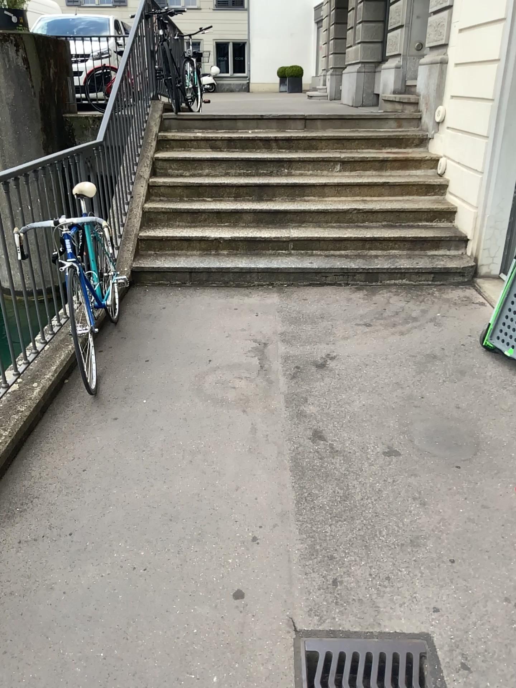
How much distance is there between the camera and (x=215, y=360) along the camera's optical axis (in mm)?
3465

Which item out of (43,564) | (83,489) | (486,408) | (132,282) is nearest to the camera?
(43,564)

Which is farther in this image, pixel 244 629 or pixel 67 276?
pixel 67 276

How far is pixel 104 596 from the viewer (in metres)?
1.87

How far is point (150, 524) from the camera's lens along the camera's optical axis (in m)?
2.17

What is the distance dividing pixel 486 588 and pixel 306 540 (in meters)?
0.62

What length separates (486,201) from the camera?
447cm

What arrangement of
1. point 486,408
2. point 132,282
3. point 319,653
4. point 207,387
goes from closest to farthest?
point 319,653 < point 486,408 < point 207,387 < point 132,282

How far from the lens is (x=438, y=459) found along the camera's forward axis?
2535 mm

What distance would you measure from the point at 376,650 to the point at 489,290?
10.7ft

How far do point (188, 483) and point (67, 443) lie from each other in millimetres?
647

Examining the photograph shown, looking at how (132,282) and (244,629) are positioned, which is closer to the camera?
(244,629)

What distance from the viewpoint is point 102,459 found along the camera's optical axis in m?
2.53

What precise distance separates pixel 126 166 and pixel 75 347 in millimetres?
1998

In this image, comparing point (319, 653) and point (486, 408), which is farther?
point (486, 408)

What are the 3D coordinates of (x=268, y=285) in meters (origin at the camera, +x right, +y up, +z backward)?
(0.10, 0.42, -4.67)

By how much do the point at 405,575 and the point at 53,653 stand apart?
1147 mm

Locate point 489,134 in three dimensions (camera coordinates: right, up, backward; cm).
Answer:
(178, 155, -438)

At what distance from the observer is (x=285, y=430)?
9.09ft

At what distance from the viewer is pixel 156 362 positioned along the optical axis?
11.3ft

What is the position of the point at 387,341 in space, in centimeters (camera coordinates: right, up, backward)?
(83, -3, -367)

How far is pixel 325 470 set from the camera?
2.48 meters

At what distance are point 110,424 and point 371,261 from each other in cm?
291
